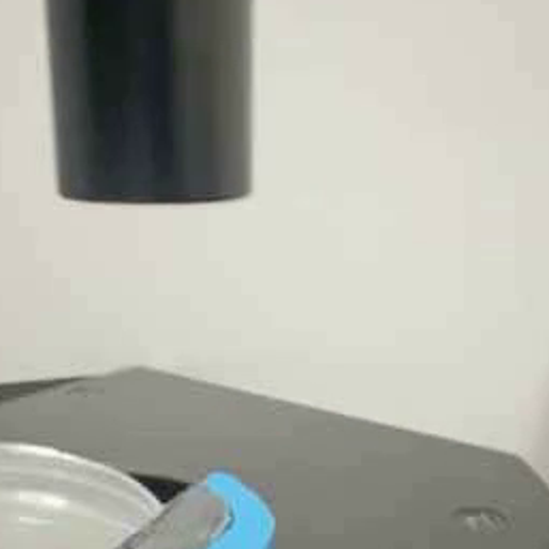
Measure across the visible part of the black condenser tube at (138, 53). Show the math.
Real size ~ 4.3 cm
Edge pixels: (50, 53), (251, 53)
Size in the image = 251 - 50 = 201 px
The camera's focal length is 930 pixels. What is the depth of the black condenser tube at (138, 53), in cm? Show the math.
Distance from the camera = focal length * real size / size in the image = 930 * 4.3 / 201 = 19.9 cm
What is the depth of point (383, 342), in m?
0.433
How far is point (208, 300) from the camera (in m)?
0.495
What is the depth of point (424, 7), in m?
0.379
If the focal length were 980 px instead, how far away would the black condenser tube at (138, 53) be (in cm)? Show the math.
Distance from the camera = focal length * real size / size in the image = 980 * 4.3 / 201 = 21.0 cm
